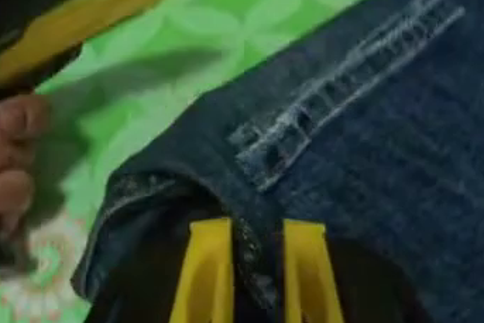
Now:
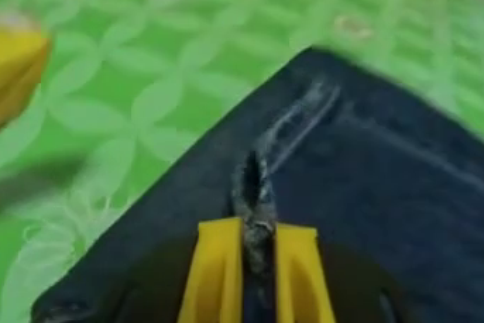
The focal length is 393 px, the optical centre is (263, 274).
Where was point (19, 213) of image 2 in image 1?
[127, 98]
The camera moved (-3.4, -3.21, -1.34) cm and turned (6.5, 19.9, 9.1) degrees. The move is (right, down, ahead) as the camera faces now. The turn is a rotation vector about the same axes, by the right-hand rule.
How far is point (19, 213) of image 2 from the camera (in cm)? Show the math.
In image 1: (127, 98)
Lens distortion: too large to triangulate
Estimated depth ~ 21.7 cm
